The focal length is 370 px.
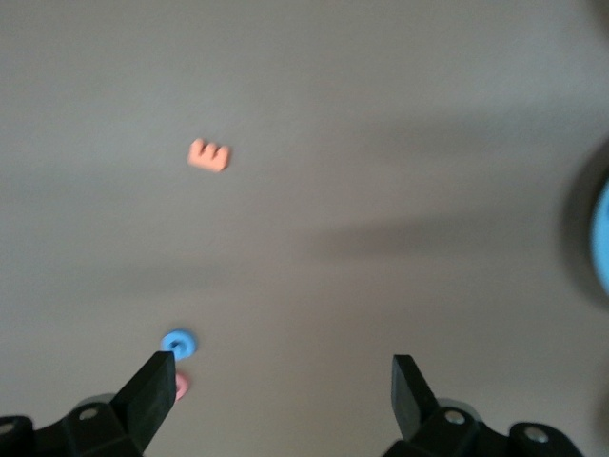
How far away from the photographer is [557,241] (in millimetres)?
340

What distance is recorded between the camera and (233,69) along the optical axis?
314 millimetres

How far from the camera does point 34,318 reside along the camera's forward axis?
386 millimetres

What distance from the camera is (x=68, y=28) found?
31.1cm

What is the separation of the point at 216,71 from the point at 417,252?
9.56 inches

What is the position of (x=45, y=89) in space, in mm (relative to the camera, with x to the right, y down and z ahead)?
(-233, -127, 325)

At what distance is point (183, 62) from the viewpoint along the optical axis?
0.314 meters

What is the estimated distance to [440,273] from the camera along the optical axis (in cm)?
35.4

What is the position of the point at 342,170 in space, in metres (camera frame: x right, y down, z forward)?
(0.031, -0.056, 0.332)

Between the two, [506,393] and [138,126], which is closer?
[138,126]

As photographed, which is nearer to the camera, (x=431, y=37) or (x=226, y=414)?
(x=431, y=37)

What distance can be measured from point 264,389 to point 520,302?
0.277m

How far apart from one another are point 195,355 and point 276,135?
242 mm

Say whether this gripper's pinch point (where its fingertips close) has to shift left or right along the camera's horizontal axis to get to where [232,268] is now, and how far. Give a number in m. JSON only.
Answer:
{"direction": "left", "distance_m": 0.063}

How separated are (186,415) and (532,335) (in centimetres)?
37.7

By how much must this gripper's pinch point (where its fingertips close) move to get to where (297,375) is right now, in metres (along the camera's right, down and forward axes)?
(0.000, 0.089, 0.225)

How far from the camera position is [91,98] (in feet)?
1.067

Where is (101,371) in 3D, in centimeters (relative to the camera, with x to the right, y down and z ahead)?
(-22.5, 15.2, 39.9)

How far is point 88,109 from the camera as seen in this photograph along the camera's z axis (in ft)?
1.076

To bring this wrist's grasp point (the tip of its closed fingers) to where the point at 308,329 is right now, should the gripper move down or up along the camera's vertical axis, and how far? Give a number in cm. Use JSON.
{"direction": "down", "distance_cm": 3.7}

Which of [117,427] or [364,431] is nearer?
[117,427]

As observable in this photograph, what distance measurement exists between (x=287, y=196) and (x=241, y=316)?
0.132m

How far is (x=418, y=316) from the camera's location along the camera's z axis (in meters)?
0.366

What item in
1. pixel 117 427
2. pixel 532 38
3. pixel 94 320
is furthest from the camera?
pixel 94 320

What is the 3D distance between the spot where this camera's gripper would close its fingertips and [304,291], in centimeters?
20.0

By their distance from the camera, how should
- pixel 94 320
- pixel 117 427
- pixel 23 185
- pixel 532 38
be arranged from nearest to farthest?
pixel 117 427, pixel 532 38, pixel 23 185, pixel 94 320

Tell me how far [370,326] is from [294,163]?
178mm
